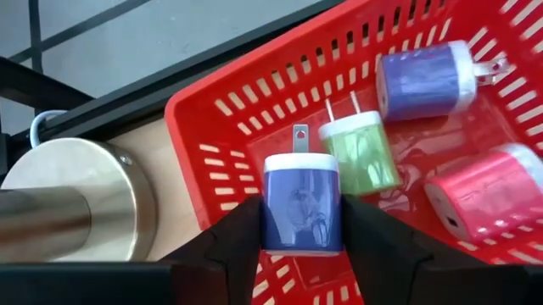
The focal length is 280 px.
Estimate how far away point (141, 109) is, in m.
0.159
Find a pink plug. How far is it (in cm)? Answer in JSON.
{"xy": [481, 197], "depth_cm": 9.8}
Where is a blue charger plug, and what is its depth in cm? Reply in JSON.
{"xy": [301, 203], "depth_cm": 9.3}
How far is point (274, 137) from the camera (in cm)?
15.2
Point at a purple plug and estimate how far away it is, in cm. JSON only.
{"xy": [422, 80], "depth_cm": 11.6}
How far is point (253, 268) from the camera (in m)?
0.086
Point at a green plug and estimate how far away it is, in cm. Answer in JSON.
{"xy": [361, 155], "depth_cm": 11.4}
